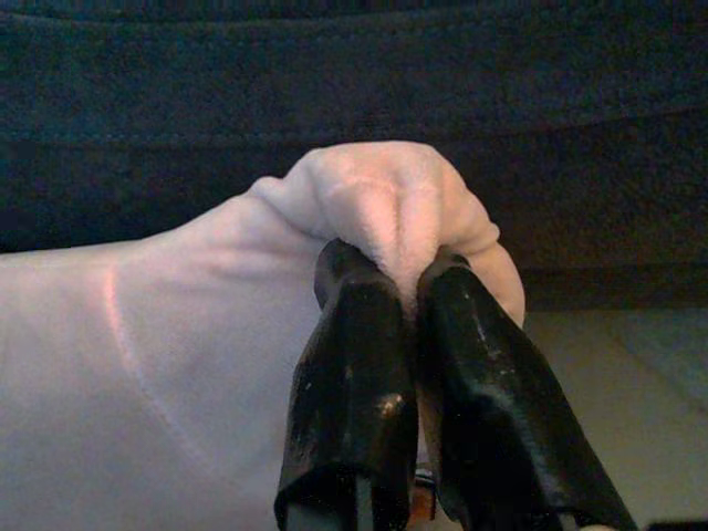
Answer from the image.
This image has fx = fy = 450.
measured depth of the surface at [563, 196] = 15.0 cm
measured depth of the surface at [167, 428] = 12.3 cm
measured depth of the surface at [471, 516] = 6.2 cm
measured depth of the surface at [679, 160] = 14.0 cm
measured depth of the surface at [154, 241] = 13.1 cm
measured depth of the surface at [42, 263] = 14.0 cm
